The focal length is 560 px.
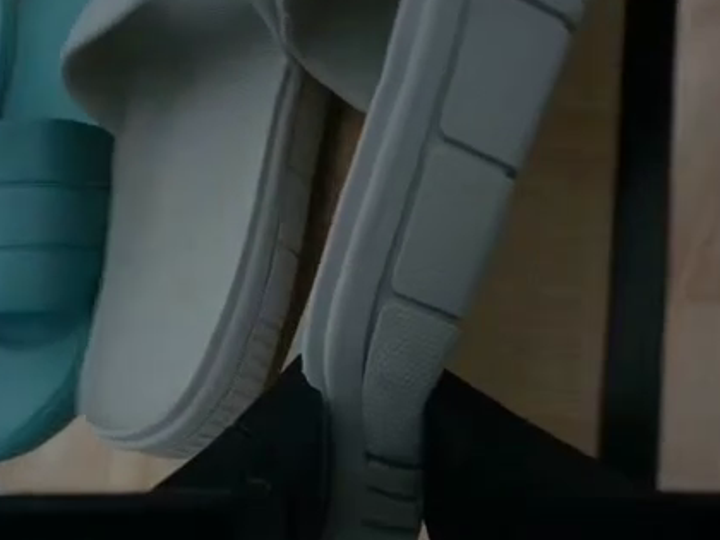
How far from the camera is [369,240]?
0.265 feet

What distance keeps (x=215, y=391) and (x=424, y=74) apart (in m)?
0.114

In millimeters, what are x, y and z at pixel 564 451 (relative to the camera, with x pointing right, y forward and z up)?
(25, 69, -22)

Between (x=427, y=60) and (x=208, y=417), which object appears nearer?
(x=427, y=60)

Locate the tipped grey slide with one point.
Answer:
[384, 379]

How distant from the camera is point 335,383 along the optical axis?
82 millimetres

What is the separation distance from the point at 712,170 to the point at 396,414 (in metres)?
0.285

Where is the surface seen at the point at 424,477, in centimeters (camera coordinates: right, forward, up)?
(1.0, 8.7, -3.3)

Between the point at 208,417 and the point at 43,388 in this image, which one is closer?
the point at 208,417

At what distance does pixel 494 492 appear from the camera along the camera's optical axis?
63 mm

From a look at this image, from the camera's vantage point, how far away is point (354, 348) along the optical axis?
0.268 ft

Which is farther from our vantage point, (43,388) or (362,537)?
(43,388)

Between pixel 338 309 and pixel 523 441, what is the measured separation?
0.100 ft

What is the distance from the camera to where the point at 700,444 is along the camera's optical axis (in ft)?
0.864

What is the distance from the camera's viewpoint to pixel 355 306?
81 millimetres

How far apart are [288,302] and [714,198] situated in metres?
0.240

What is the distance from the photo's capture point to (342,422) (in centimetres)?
8.2

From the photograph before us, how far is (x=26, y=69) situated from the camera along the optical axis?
0.920 feet
